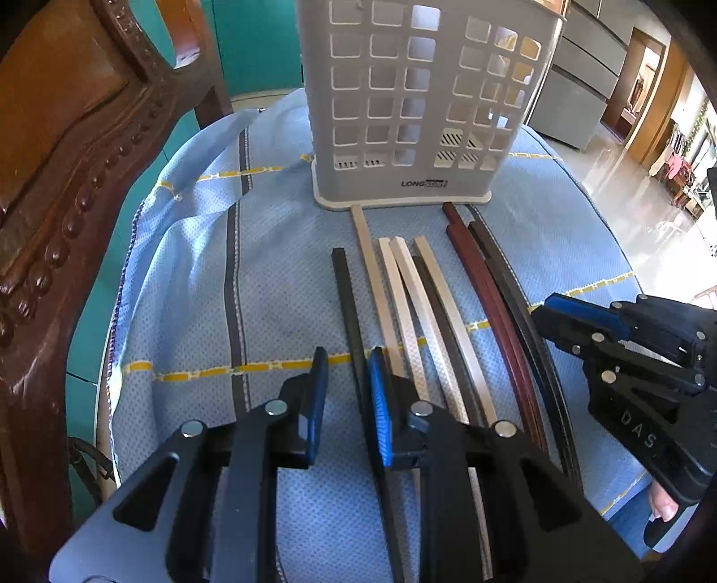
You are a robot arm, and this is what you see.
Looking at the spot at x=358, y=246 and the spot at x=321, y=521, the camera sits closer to the spot at x=321, y=521.
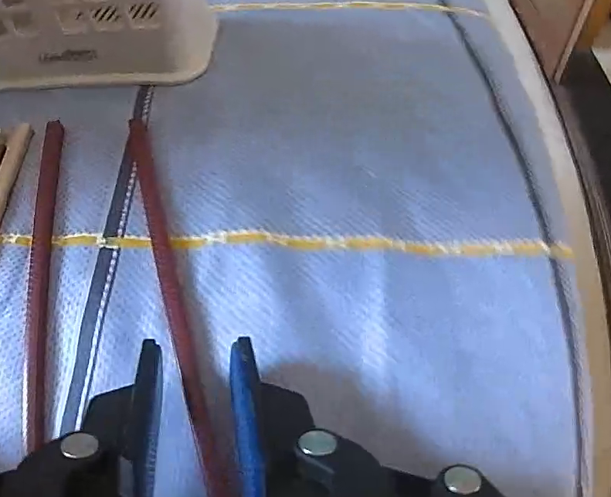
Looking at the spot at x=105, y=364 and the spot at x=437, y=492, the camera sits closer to the spot at x=437, y=492.
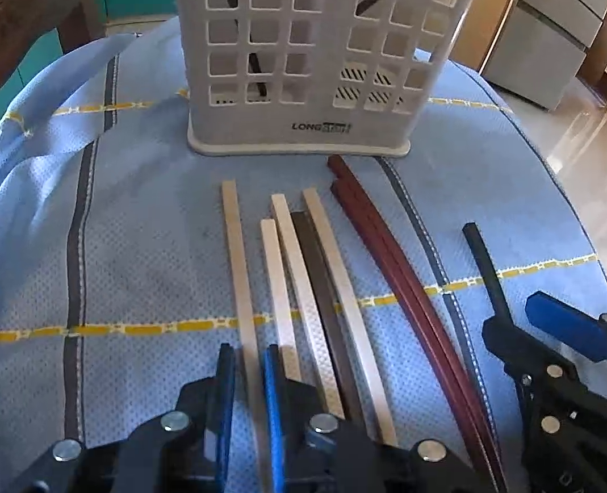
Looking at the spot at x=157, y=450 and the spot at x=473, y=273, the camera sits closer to the spot at x=157, y=450.
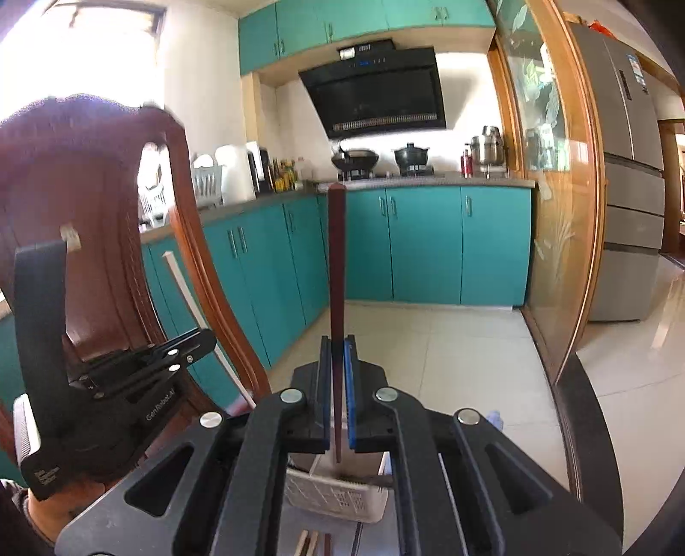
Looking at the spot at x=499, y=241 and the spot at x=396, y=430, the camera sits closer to the spot at x=396, y=430.
